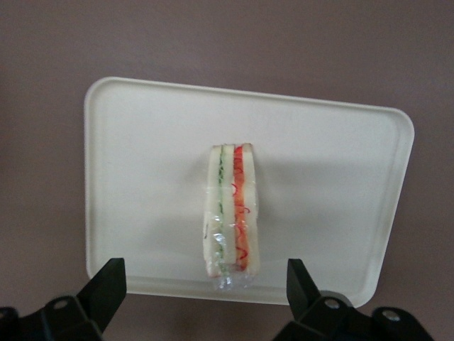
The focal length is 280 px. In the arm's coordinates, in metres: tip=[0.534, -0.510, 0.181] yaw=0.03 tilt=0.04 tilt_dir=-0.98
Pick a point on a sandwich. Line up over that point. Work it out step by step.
Sandwich: at (231, 217)
Going straight down, the gripper lands at: (213, 206)
Offset right in the image ≈ 0.017 m
Offset up in the image ≈ -0.010 m
Image right, in the arm's axes = (cos(yaw), sin(yaw)) = (cos(0.03), sin(0.03)) = (1.000, 0.030)
Image up, in the arm's axes = (-sin(yaw), cos(yaw)) = (-0.030, 1.000)
Move = offset right × image right + offset up × image up = 0.017 × (1.000, 0.030) + (-0.010) × (-0.030, 1.000) = (0.017, -0.009) m
New position = tip + move = (0.534, -0.510) + (0.017, -0.009) = (0.551, -0.519) m
Length of the move = √(0.017² + (-0.009)²) = 0.019 m
Lined up before moving (within 0.02 m)? 0.019 < 0.02, so yes
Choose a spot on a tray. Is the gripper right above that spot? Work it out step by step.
Tray: at (142, 185)
Going straight down, the gripper lands at: (213, 206)
Offset right in the image ≈ -0.090 m
Offset up in the image ≈ 0.006 m
Image right, in the arm's axes = (cos(yaw), sin(yaw)) = (cos(0.03), sin(0.03)) = (1.000, 0.030)
Image up, in the arm's axes = (-sin(yaw), cos(yaw)) = (-0.030, 1.000)
Move = offset right × image right + offset up × image up = -0.090 × (1.000, 0.030) + 0.006 × (-0.030, 1.000) = (-0.090, 0.003) m
New position = tip + move = (0.534, -0.510) + (-0.090, 0.003) = (0.444, -0.507) m
Length of the move = √((-0.090)² + 0.003²) = 0.090 m
Lined up (within 0.02 m)? 0.090 ≥ 0.02, so no
